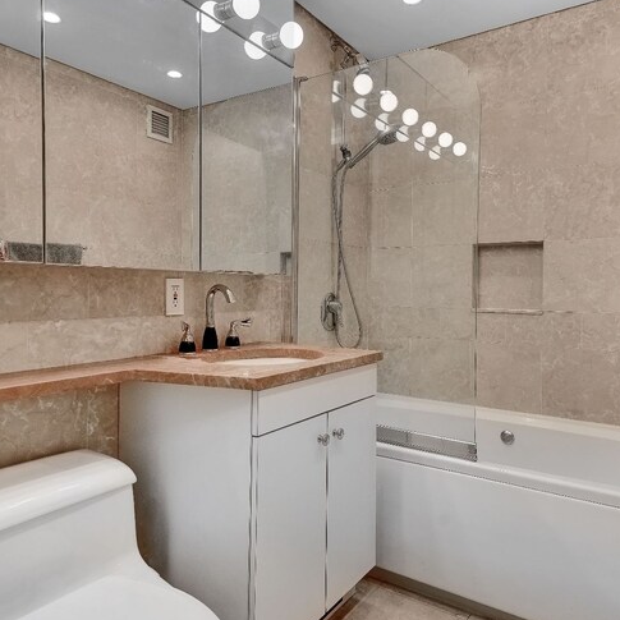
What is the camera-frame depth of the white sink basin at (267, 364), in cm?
181.0
